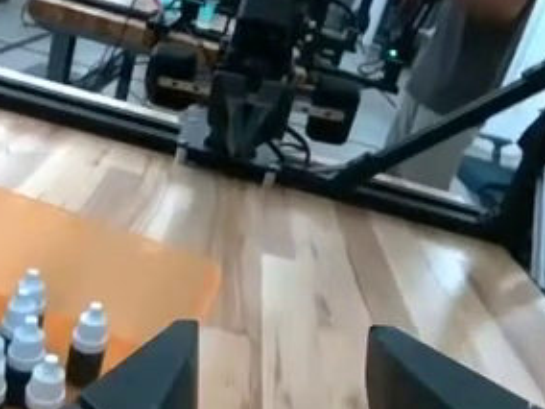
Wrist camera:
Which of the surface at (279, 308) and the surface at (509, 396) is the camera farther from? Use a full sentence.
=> Seen from the camera, of the surface at (279, 308) and the surface at (509, 396) the further one is the surface at (279, 308).
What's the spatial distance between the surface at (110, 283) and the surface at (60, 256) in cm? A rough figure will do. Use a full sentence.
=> As the crow flies, the surface at (110, 283) to the surface at (60, 256) is 3 centimeters.
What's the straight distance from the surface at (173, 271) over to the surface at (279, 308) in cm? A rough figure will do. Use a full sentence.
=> The direct distance between the surface at (173, 271) and the surface at (279, 308) works out to 10 centimeters.
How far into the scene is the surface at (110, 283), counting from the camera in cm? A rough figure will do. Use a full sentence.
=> The camera's distance to the surface at (110, 283) comes out to 36 centimeters.
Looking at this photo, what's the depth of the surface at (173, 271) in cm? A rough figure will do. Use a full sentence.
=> In this image, the depth of the surface at (173, 271) is roughly 36 centimeters.
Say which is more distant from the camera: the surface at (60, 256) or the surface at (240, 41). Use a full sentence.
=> Between the surface at (60, 256) and the surface at (240, 41), the object deeper in the scene is the surface at (240, 41).
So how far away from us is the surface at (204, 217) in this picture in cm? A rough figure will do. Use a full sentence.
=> The surface at (204, 217) appears at a camera distance of 53 centimeters.
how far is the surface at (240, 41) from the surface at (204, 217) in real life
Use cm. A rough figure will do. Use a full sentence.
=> distance from the surface at (204, 217) to the surface at (240, 41) is roughly 15 centimeters
